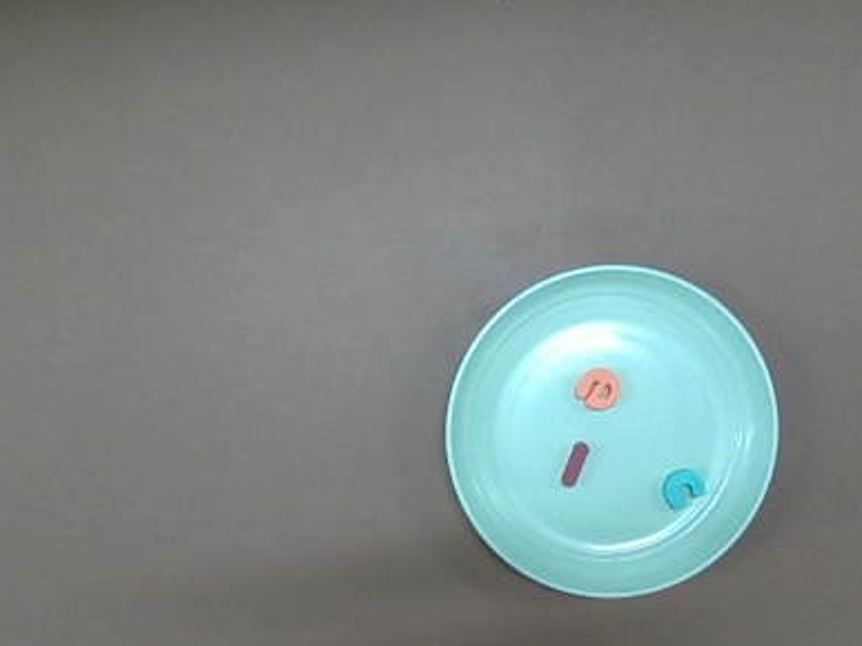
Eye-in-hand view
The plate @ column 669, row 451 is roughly 0.20 metres across.
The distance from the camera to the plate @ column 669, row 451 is 0.53 metres.
